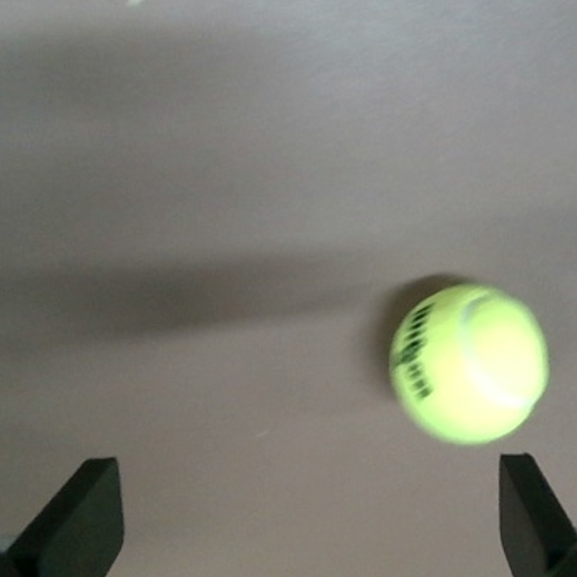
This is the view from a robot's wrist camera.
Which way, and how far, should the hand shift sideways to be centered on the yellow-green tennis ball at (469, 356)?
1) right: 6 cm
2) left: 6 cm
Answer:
1) right: 6 cm
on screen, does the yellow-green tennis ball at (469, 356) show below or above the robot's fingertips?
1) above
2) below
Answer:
1) above
